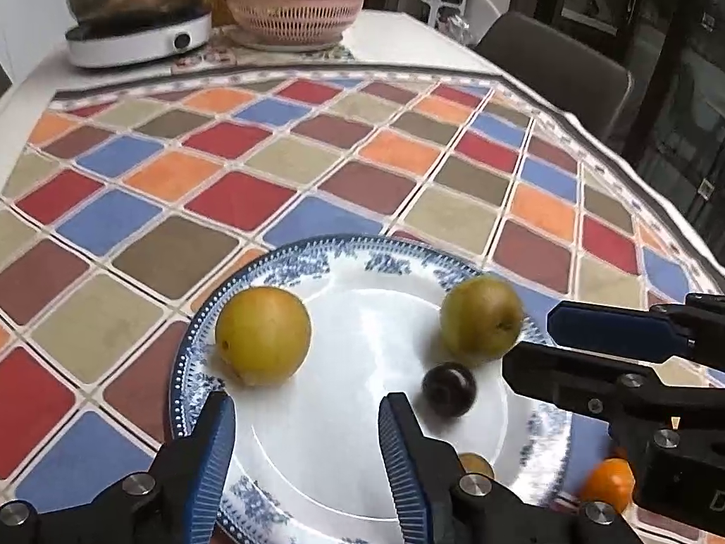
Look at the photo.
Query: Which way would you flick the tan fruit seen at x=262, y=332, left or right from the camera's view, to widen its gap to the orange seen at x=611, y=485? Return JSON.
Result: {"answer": "left"}
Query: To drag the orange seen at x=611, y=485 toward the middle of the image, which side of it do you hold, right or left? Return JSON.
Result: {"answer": "left"}
